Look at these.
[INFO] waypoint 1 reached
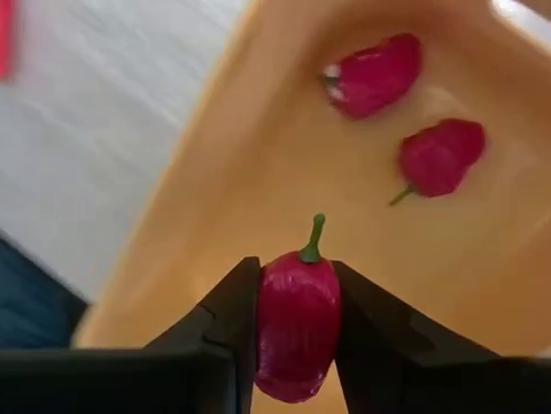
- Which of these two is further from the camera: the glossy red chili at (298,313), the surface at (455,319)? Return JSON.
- {"answer": "surface at (455,319)"}
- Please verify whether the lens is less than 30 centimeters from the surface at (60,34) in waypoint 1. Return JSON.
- {"answer": true}
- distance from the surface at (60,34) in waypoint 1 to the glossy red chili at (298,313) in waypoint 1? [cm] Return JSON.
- {"answer_cm": 21}
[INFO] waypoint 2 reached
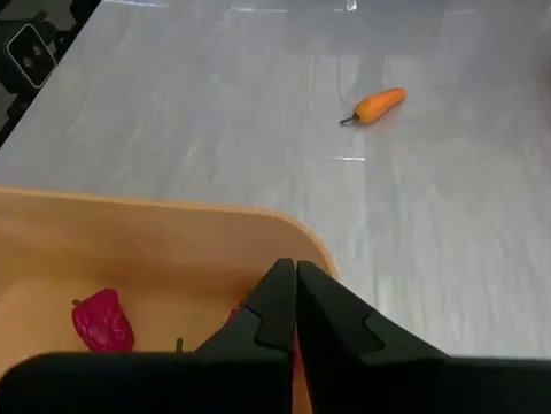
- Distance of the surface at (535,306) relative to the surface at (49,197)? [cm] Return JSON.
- {"answer_cm": 26}
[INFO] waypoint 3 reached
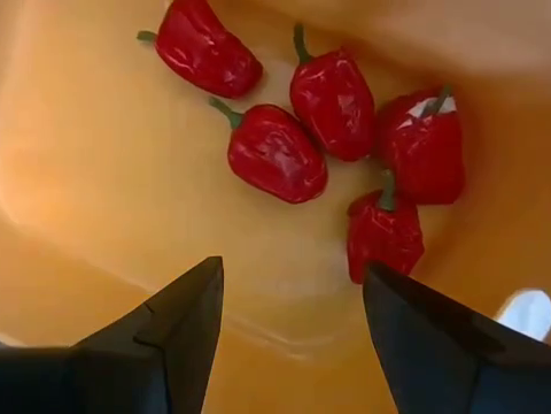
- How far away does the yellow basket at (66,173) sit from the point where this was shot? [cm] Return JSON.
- {"answer_cm": 16}
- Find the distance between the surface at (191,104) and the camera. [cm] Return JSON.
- {"answer_cm": 14}
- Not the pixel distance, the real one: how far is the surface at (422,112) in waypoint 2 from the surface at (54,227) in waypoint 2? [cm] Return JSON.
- {"answer_cm": 27}
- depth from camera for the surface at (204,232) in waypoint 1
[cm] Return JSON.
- {"answer_cm": 20}
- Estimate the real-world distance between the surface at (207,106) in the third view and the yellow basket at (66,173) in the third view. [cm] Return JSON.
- {"answer_cm": 7}
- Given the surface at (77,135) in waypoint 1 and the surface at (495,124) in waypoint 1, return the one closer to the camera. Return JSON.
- {"answer": "surface at (495,124) in waypoint 1"}
